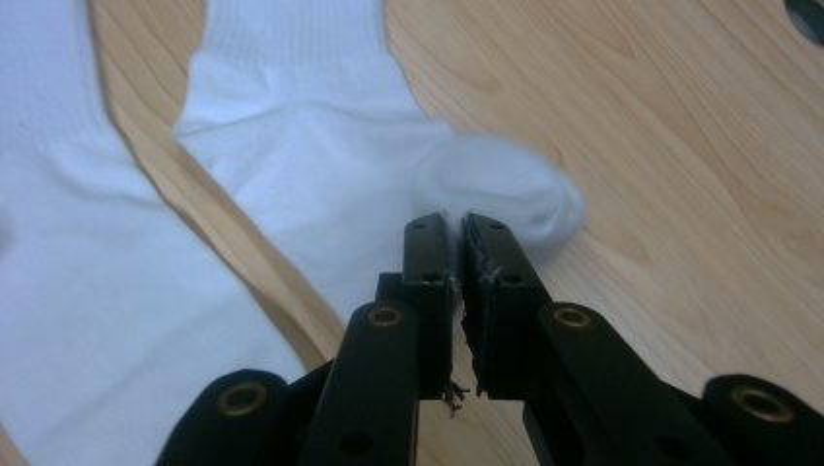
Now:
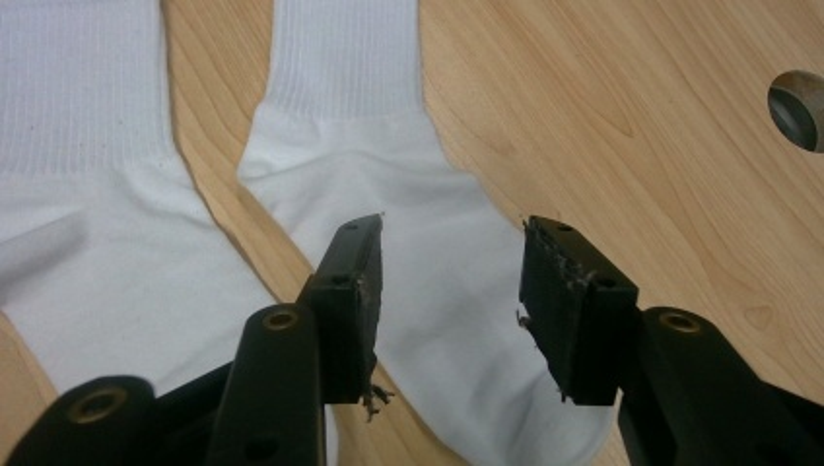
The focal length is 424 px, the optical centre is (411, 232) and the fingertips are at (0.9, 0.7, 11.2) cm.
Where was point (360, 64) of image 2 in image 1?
[311, 4]
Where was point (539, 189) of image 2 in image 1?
[533, 125]
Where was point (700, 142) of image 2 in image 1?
[711, 56]
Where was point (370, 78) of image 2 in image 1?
[321, 18]
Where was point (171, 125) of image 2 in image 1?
[103, 97]
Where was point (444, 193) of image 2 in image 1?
[414, 141]
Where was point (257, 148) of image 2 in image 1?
[197, 106]
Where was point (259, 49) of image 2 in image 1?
[194, 2]
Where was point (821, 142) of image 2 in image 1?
out of view
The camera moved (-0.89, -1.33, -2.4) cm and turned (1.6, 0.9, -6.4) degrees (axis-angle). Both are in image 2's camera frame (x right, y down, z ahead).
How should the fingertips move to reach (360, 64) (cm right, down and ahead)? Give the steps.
Match in image 1: (311, 4)
Lens distortion: small
With the camera's turn undone = (311, 4) rotated by (-1.6, -0.9, 6.4) degrees = (331, 8)
Shift in y = 8 − 64 = -56 px
Pixels from centre = 8 − 232 = -224 px
Depth = (focal length × move down − pixels from centre × move ahead) ÷ shift = (424 × (-1.33) − (-224) × (-2.4)) ÷ (-56) = (-563.92 − 537.6) ÷ (-56) = -1101.52 ÷ (-56) = 19.7 cm
Right of the camera = (x − centre x) × depth ÷ focal length = (360 − 411) × 19.7 ÷ 424 = -2.4 cm
Down from the camera = (y − centre y) × depth ÷ focal length = (64 − 232) × 19.7 ÷ 424 = -7.8 cm
Offset = (right, down, depth) − fingertips = (-2.4, -7.8, 19.7) − (0.9, 0.7, 11.2) = (-3.3, -8.5, 8.5) cm
Between the fingers? no
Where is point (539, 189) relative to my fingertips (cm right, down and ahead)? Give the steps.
Match in image 1: (533, 125)
Lens distortion: small
With the camera's turn undone = (533, 125) rotated by (-1.6, -0.9, 6.4) degrees = (535, 152)
Shift in y = 152 − 189 = -37 px
Pixels from centre = 152 − 232 = -80 px
Depth = (focal length × move down − pixels from centre × move ahead) ÷ shift = (424 × (-1.33) − (-80) × (-2.4)) ÷ (-37) = (-563.92 − 192) ÷ (-37) = -755.92 ÷ (-37) = 20.4 cm
Right of the camera = (x − centre x) × depth ÷ focal length = (539 − 411) × 20.4 ÷ 424 = 6.2 cm
Down from the camera = (y − centre y) × depth ÷ focal length = (189 − 232) × 20.4 ÷ 424 = -2.1 cm
Offset = (right, down, depth) − fingertips = (6.2, -2.1, 20.4) − (0.9, 0.7, 11.2) = (5.3, -2.8, 9.2) cm
Between the fingers? no
